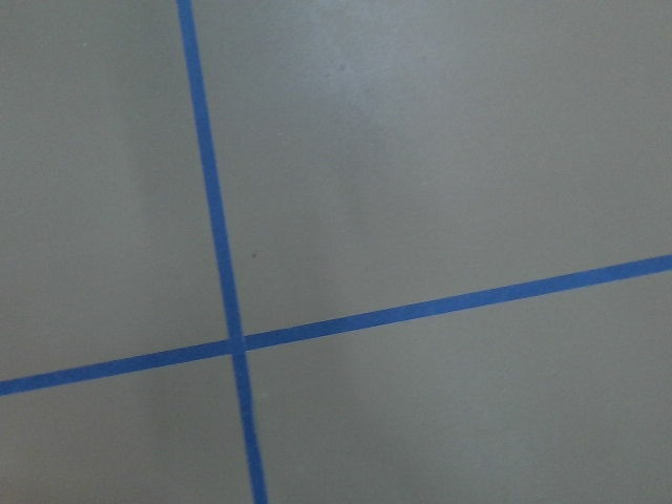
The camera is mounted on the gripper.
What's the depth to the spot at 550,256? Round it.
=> It's 32 cm away.
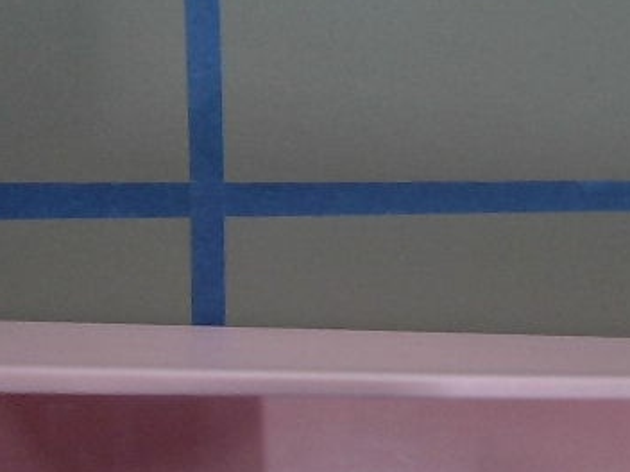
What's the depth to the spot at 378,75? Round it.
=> It's 24 cm away.
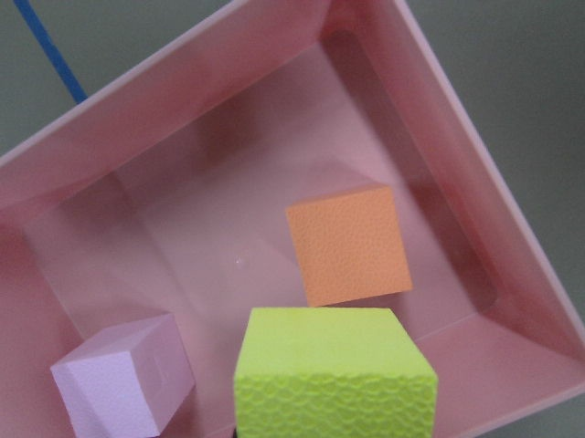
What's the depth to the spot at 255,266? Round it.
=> It's 31 cm away.
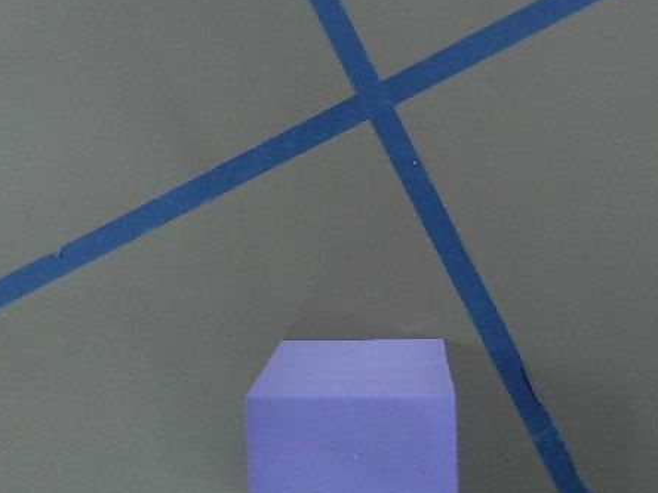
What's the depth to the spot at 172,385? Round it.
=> It's 27 cm away.
